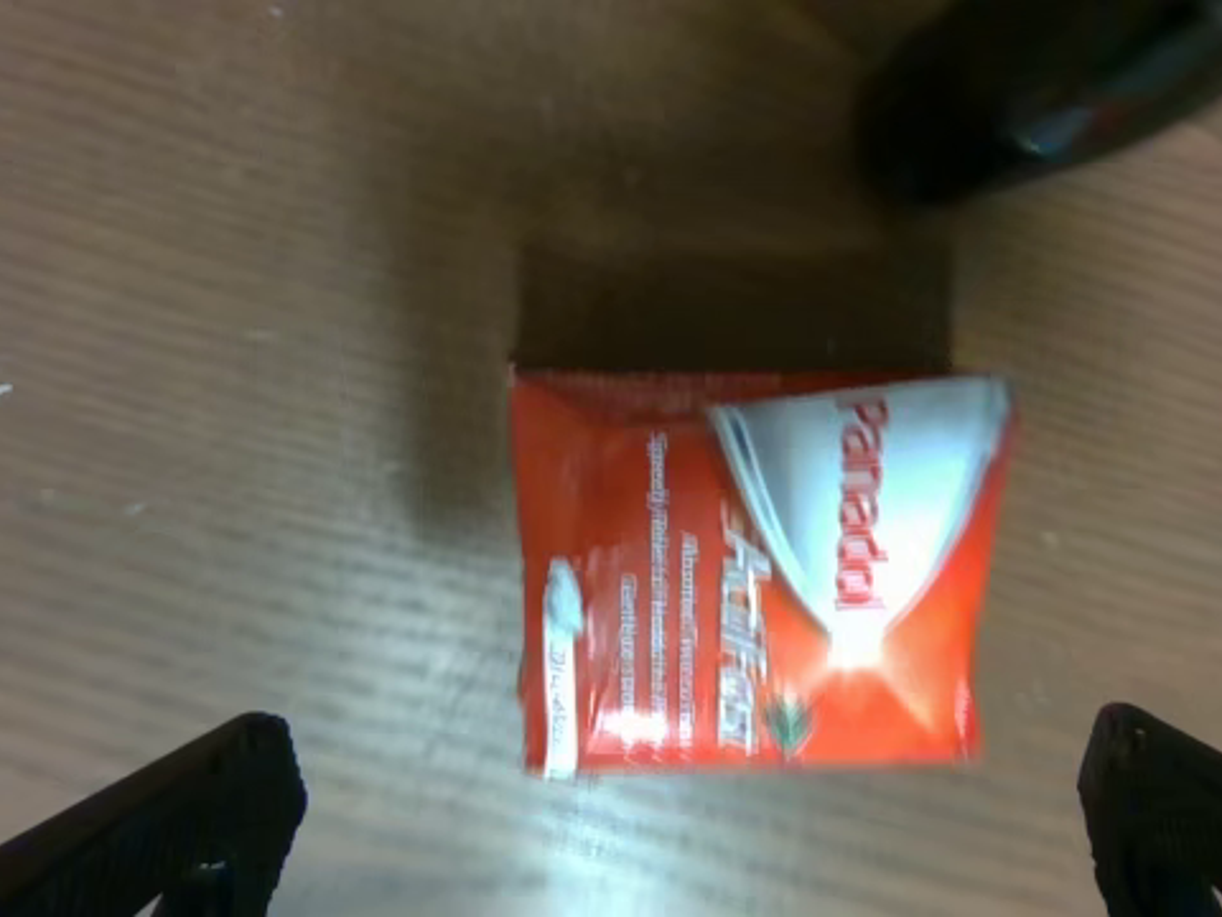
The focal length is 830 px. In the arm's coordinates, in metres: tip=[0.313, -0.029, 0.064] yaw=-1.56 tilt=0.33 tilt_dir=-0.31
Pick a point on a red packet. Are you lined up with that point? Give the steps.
Red packet: at (757, 510)
Spot straight below the gripper: (638, 626)
Error right in the image ≈ 0.019 m
Error up in the image ≈ 0.020 m
Image right, in the arm's axes = (cos(yaw), sin(yaw)) = (cos(-1.56), sin(-1.56)) = (0.011, -1.000)
Image up, in the arm's axes = (-sin(yaw), cos(yaw)) = (1.000, 0.011)
Move = error right × image right + error up × image up = 0.019 × (0.011, -1.000) + 0.020 × (1.000, 0.011) = (0.020, -0.019) m
Goal = tip + move = (0.313, -0.029) + (0.020, -0.019) = (0.333, -0.048) m
Length of the move = √(0.020² + (-0.019)²) = 0.028 m
Lined up (within 0.02 m)? 0.028 ≥ 0.02, so no
